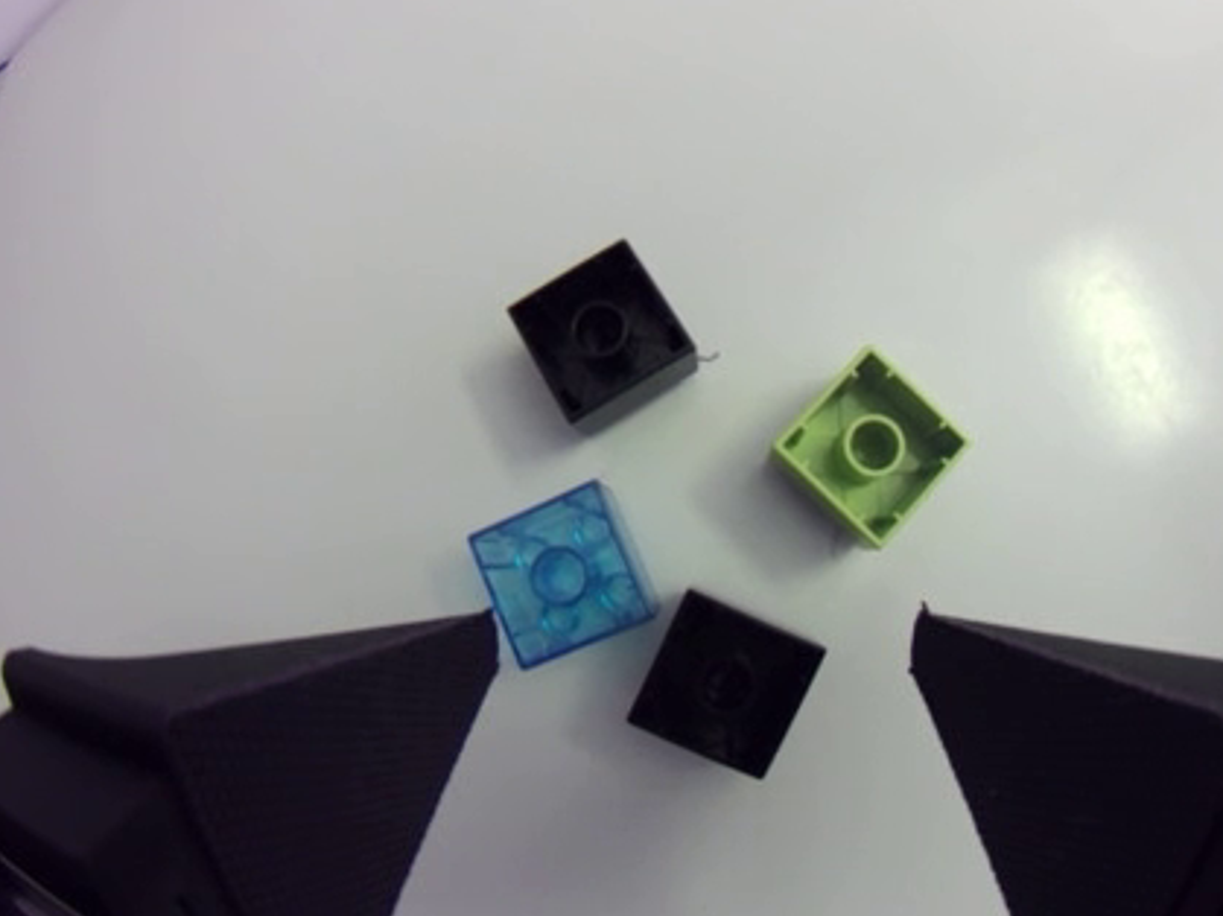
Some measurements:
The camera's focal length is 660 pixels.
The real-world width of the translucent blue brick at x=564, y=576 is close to 3.2 cm.
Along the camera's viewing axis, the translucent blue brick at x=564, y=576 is 13.6 cm out.
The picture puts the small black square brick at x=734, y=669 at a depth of 13.3 cm.
